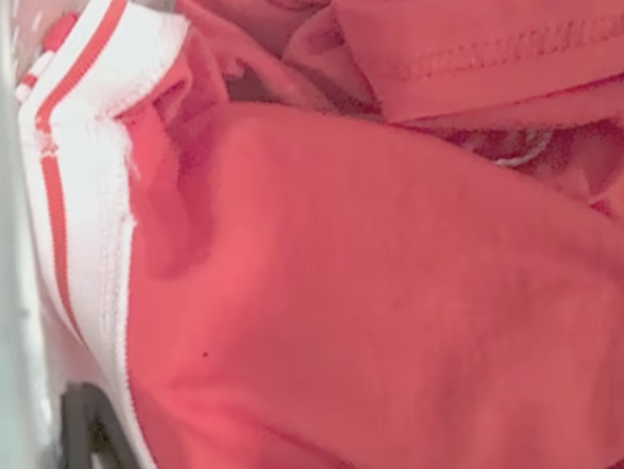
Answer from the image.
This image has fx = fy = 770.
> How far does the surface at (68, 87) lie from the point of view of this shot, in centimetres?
~15.2 centimetres
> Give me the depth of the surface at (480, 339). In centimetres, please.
~17.4 centimetres
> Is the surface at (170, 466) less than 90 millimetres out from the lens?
no
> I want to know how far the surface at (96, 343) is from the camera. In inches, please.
~5.7 inches
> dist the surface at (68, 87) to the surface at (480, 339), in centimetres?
~9.8 centimetres
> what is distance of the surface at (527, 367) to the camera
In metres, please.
~0.176 metres
